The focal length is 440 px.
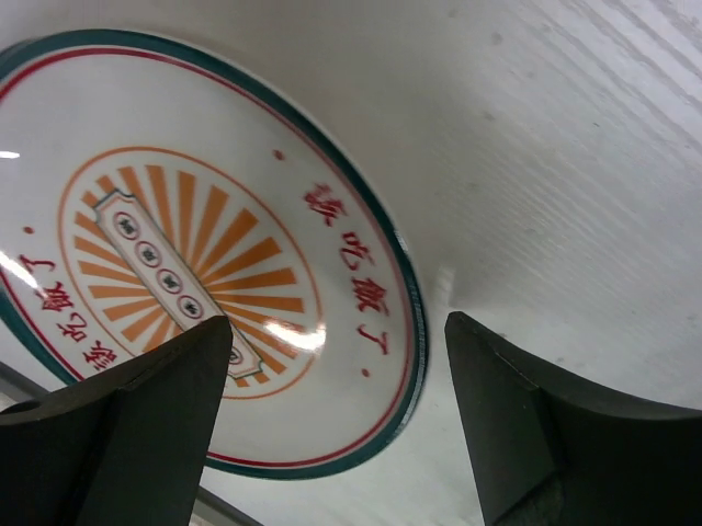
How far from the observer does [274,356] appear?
0.616ft

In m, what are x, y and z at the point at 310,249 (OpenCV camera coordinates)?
(-0.015, -0.006, 0.157)

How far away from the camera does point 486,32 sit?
0.111 m

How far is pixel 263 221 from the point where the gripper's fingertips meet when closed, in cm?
4.5

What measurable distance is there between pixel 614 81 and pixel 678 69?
1.4cm

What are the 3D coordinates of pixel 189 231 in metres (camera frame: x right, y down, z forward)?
(-0.062, -0.013, 0.164)

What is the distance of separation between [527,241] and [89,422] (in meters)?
0.123

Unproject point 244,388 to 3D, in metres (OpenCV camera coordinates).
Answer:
(-0.051, 0.057, 0.202)

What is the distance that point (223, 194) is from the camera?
154 mm

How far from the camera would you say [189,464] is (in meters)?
0.111

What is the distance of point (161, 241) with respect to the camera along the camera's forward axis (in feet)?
0.556

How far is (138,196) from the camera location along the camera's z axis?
161mm

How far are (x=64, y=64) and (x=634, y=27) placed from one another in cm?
16.9

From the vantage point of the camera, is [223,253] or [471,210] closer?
[471,210]

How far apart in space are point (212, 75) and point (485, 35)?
0.266ft

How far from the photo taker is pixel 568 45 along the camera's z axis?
0.354ft

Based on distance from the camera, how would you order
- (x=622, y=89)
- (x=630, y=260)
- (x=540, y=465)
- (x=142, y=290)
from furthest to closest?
(x=142, y=290) > (x=630, y=260) > (x=622, y=89) > (x=540, y=465)

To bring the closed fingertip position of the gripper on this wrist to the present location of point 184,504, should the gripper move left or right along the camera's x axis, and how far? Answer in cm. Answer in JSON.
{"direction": "left", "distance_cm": 3.7}

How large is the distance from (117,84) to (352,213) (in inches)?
3.50

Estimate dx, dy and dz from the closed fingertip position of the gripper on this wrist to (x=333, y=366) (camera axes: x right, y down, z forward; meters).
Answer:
(-0.003, 0.023, 0.034)

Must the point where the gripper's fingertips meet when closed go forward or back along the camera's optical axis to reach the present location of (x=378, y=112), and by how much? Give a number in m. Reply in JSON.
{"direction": "back", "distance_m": 0.022}

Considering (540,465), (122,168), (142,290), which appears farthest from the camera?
(142,290)

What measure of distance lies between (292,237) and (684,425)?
0.423 ft

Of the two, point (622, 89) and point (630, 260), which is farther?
point (630, 260)

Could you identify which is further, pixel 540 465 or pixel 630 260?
pixel 630 260

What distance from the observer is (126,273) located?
0.586 ft

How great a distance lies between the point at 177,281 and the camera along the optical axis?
6.98 inches
